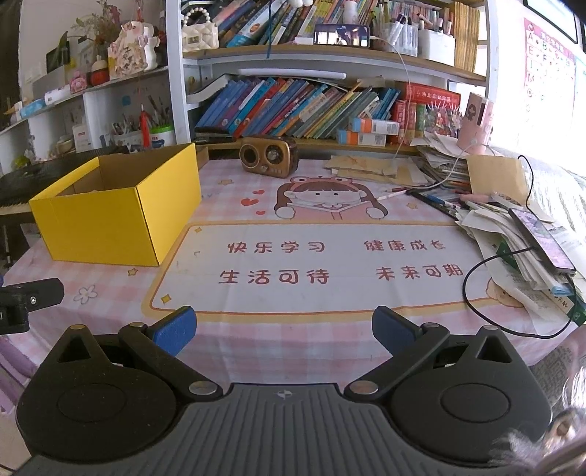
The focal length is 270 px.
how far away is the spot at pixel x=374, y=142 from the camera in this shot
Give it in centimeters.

73.4 cm

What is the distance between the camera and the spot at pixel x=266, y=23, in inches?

23.7 in

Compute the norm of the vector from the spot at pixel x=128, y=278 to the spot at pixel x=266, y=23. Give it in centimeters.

75.5 cm

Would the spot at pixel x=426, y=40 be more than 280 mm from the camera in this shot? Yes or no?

Yes

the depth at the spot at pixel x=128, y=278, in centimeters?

32.7 cm

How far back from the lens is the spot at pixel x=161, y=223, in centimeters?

35.1 cm

